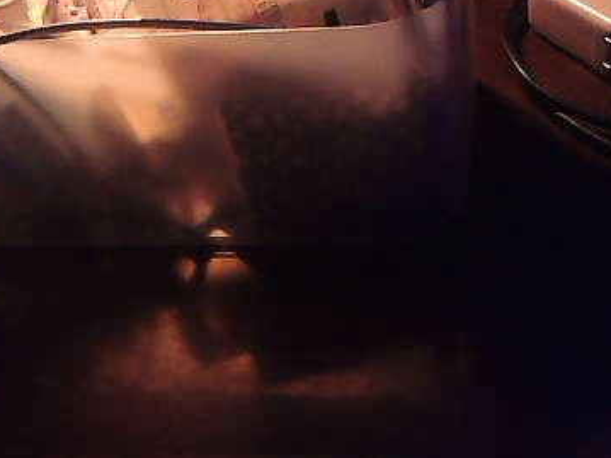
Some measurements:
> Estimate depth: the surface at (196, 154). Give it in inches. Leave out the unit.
10.9
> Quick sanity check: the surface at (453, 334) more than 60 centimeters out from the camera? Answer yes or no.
no
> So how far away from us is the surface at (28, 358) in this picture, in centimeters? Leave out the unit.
27.2
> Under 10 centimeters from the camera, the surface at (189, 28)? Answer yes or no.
no
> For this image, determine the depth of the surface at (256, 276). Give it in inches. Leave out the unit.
11.3
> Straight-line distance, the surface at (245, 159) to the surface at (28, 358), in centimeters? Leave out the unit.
9.9
